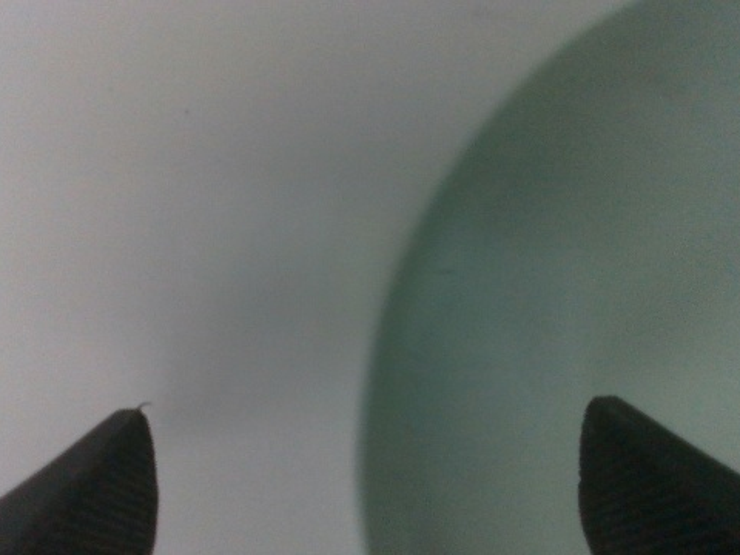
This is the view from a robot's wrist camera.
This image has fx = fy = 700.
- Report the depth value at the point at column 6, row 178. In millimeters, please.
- Approximately 142 millimeters
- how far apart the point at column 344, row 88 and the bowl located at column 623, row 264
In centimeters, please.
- Approximately 7.2 centimeters
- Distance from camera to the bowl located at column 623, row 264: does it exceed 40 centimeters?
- No
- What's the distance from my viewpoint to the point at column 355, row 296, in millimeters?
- Approximately 150 millimeters
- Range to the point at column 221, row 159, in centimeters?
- Approximately 14.7 centimeters
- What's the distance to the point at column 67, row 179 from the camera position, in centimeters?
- Approximately 14.3 centimeters
